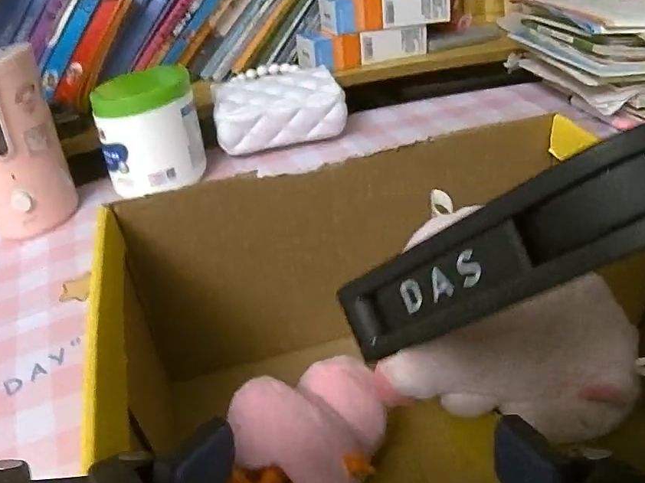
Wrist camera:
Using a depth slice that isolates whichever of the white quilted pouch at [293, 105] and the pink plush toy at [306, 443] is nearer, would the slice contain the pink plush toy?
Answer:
yes
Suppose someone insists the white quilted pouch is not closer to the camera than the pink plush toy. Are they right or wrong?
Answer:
right
